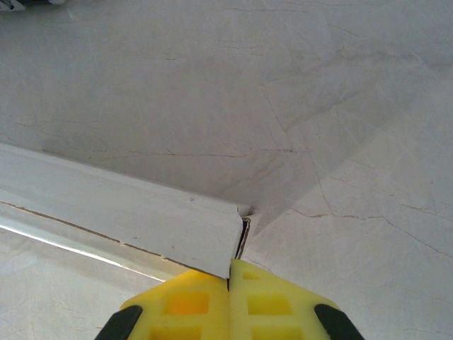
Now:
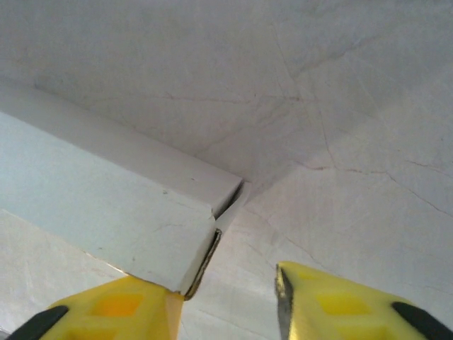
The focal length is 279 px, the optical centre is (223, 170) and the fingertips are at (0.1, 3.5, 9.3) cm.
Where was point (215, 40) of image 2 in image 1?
[210, 100]
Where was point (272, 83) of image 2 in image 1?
[266, 137]
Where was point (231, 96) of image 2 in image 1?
[228, 151]
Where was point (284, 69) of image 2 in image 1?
[276, 124]
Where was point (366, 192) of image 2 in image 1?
[365, 237]
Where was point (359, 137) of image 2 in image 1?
[353, 184]
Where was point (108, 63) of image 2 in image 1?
[112, 125]
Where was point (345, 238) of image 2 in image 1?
[349, 284]
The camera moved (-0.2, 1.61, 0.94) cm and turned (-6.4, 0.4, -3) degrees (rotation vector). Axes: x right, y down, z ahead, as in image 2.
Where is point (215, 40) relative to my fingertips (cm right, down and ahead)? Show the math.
Same point in image 1: (210, 100)
Lens distortion: small
With the camera's turn undone = (210, 100) rotated by (6.4, -0.4, 3) degrees = (212, 65)
Shift in y = 65 - 40 = 25 px
Pixels from centre = 65 - 170 = -105 px
Depth = (focal length × move down - pixels from centre × move ahead) / shift = (279 × 1.61 - (-105) × 0.94) / 25 = (449.19 - (-98.7)) / 25 = 547.89 / 25 = 21.9 cm
Right of the camera ≈ -0.6 cm
Down from the camera ≈ -10.4 cm
Offset = (right, down, depth) - fingertips = (-0.6, -10.4, 21.9) - (0.1, 3.5, 9.3) = (-0.7, -13.9, 12.6) cm
Between the fingers? no
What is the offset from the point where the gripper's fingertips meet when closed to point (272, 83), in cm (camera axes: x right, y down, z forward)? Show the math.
Same point in image 1: (266, 137)
Lens distortion: small
With the camera's turn undone = (266, 137) rotated by (6.4, -0.4, 3) degrees = (267, 107)
Shift in y = 107 - 83 = 24 px
Pixels from centre = 107 - 170 = -63 px
Depth = (focal length × move down - pixels from centre × move ahead) / shift = (279 × 1.61 - (-63) × 0.94) / 24 = (449.19 - (-59.22)) / 24 = 508.41 / 24 = 21.2 cm
Right of the camera = (x - centre x) × depth / focal length = (272 - 223) × 21.2 / 279 = 3.7 cm
Down from the camera = (y - centre y) × depth / focal length = (83 - 170) × 21.2 / 279 = -6.6 cm
Offset = (right, down, depth) - fingertips = (3.7, -6.6, 21.2) - (0.1, 3.5, 9.3) = (3.6, -10.1, 11.9) cm
Between the fingers? no
